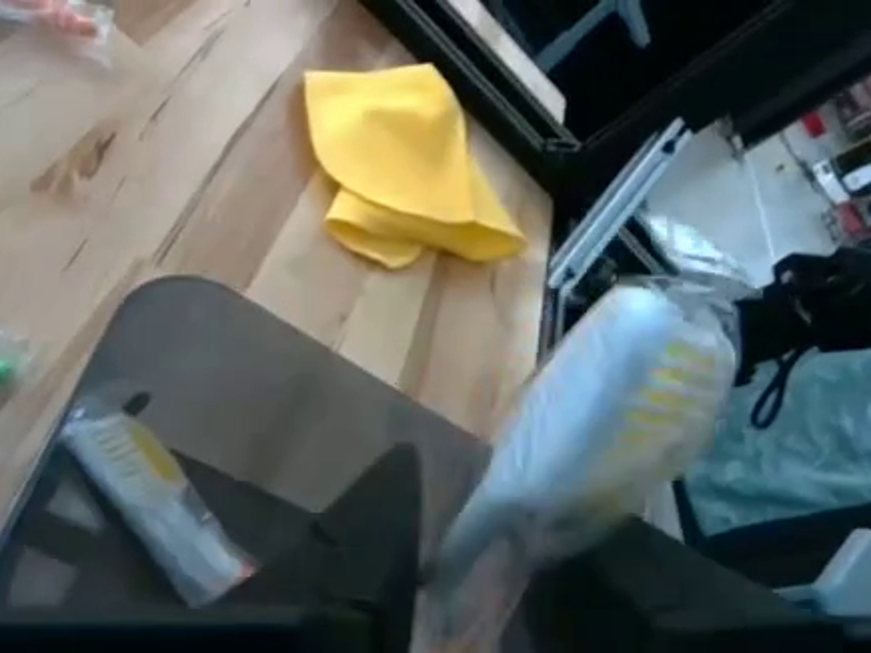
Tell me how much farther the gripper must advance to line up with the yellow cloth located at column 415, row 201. Around 27.5 cm to go.
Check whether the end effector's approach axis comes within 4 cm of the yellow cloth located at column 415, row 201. Yes
